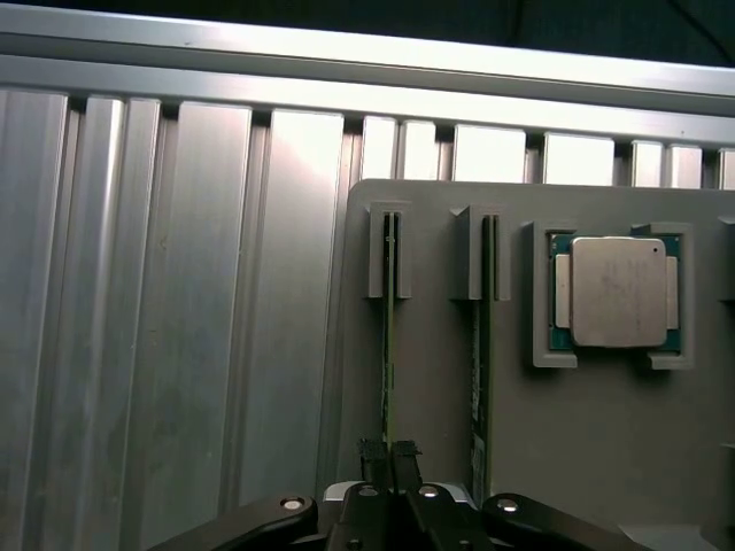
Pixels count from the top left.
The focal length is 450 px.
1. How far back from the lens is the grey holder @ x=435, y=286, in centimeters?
18.5 cm
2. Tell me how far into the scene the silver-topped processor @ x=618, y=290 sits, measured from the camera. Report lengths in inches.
6.8 in
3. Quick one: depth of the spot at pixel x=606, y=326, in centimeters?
17.2 cm
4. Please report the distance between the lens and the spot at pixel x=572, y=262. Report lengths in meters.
0.174 m
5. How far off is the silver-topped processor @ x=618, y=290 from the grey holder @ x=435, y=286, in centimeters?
7.0 cm
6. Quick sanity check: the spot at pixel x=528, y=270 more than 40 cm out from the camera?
no
